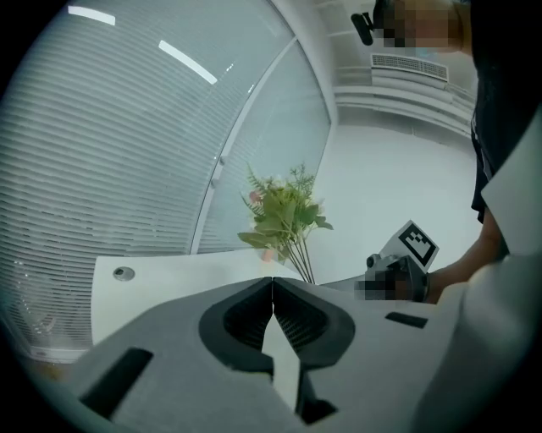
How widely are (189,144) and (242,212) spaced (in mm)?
425

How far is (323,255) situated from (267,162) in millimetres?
1023

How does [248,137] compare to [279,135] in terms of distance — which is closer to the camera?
[248,137]

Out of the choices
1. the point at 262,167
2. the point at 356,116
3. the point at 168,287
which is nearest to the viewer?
the point at 168,287

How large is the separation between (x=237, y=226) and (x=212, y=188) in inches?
10.60

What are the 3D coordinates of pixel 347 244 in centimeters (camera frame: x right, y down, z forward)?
(74.9, 29.1, 112.5)

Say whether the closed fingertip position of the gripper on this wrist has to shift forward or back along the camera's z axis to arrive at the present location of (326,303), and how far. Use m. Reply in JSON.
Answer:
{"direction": "back", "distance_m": 0.050}

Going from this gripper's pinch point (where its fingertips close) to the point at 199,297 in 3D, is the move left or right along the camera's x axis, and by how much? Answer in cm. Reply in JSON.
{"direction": "left", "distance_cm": 5.1}

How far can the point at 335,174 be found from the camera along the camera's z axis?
1.30 m

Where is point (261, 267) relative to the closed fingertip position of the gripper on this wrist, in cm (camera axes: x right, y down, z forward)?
(-5.8, 22.0, 52.5)

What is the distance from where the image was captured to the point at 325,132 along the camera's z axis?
4.070 feet

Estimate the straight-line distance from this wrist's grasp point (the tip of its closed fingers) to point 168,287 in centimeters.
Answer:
38.6

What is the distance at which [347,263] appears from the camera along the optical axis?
1.09 m

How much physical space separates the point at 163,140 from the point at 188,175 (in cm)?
15.8

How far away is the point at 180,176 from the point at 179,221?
179 mm

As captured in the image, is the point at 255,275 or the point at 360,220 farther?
the point at 360,220

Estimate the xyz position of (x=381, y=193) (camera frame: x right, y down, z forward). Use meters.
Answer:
(1.135, -0.226, 1.065)

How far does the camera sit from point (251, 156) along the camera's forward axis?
627 millimetres

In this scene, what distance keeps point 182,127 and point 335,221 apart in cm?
135.8

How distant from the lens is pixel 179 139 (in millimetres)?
360

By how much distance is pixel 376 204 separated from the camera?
107.3 cm

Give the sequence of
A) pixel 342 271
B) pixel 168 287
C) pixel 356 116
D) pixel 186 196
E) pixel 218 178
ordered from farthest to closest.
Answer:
pixel 356 116 > pixel 342 271 > pixel 218 178 > pixel 186 196 > pixel 168 287

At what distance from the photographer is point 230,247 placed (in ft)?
2.31

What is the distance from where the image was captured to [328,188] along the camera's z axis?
1312mm

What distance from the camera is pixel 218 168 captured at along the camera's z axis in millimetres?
496

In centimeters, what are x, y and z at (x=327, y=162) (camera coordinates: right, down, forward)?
(66.4, -62.0, 137.6)

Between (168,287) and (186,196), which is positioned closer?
(168,287)
